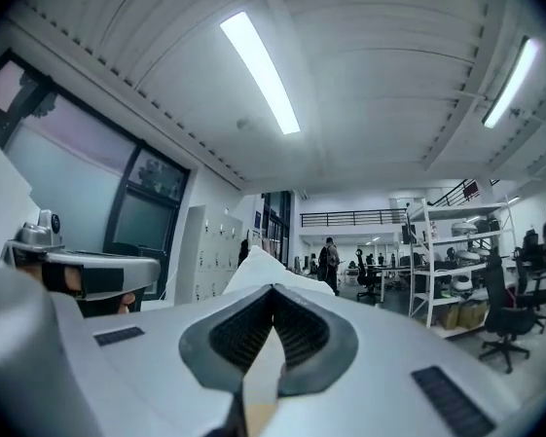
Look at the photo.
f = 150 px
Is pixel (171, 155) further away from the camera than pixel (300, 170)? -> No
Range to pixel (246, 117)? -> 1.58 metres.
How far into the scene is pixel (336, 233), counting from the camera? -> Around 4.59 metres.
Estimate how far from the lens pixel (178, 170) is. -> It's roughly 2.18 metres from the lens.
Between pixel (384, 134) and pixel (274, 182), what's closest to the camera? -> Going with pixel (384, 134).
